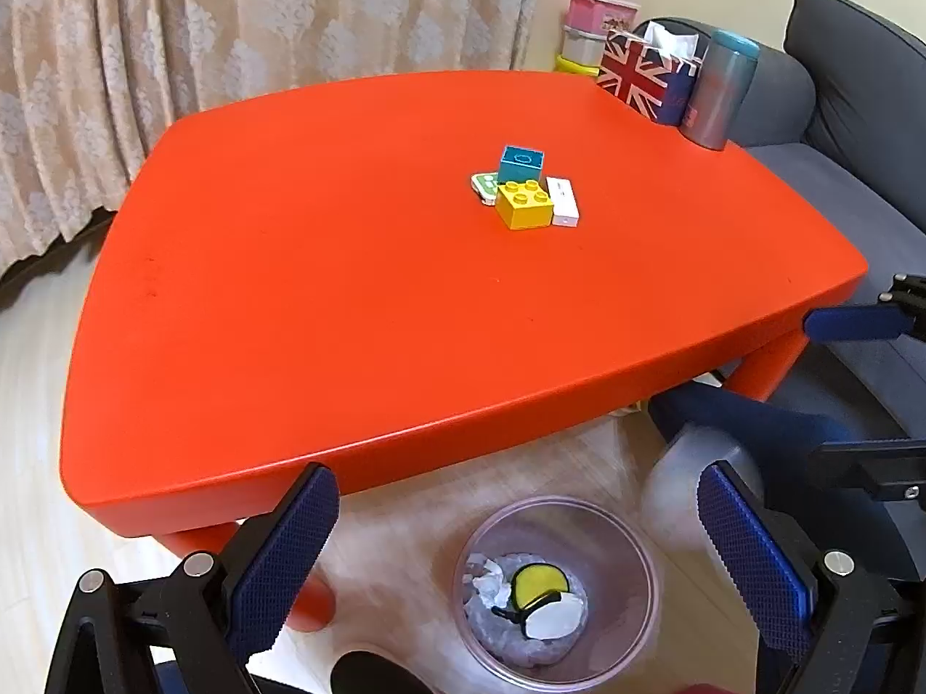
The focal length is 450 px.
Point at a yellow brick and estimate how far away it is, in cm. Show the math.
Position in the image: (523, 203)
Opposite edges: (496, 208), (550, 201)
Apparent size = √((550 - 496)² + (208 - 201)²) = 54 px
Real size ≈ 3.8 cm
Distance = focal length × real size / apparent size = 450 × 3.8 / 54 = 31.7 cm
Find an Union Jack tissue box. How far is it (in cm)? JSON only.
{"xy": [648, 79], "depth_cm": 49.9}
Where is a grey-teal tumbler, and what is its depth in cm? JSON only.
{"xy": [729, 62], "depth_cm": 41.1}
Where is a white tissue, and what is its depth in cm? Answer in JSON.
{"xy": [668, 43], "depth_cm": 50.1}
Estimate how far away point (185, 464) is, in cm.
15.7
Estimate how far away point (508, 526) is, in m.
0.492
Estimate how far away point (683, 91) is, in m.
0.483
